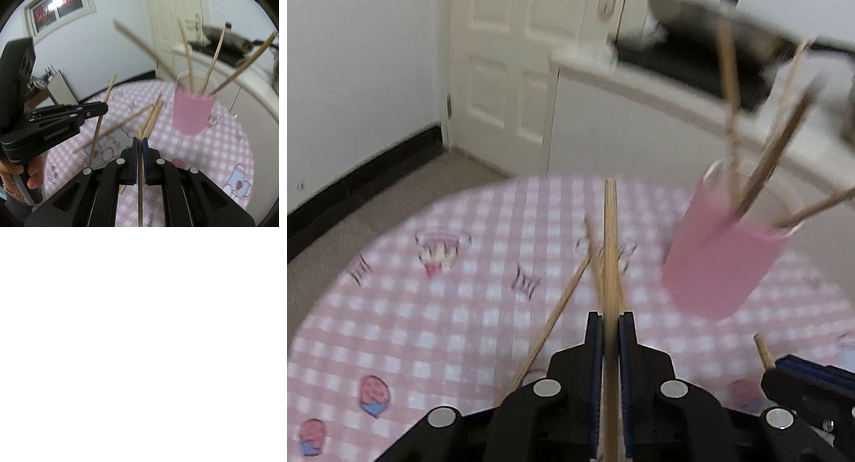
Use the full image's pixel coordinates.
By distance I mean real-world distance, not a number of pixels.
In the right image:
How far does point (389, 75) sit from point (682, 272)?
1523 mm

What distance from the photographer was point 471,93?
1.41 meters

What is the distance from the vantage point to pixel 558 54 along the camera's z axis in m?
0.54

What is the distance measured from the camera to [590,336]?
0.333ft

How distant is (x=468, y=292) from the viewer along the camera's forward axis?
265 mm

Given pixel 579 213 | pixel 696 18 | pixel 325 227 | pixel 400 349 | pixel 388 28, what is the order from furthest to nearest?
pixel 325 227, pixel 388 28, pixel 696 18, pixel 579 213, pixel 400 349

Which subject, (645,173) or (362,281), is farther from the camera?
(645,173)

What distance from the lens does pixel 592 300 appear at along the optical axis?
0.895 feet

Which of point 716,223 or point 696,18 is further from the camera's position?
point 696,18

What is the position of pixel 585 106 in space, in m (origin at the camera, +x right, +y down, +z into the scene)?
(0.021, -0.208, 0.543)

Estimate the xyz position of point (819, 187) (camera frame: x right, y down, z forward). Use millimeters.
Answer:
(344, -65, 383)

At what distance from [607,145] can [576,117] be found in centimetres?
7.5

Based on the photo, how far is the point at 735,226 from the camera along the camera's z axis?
0.20 meters

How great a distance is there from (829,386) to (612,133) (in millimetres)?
499

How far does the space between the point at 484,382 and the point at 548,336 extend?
0.06 meters

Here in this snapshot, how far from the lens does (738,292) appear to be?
23.6 centimetres

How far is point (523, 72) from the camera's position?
3.898ft
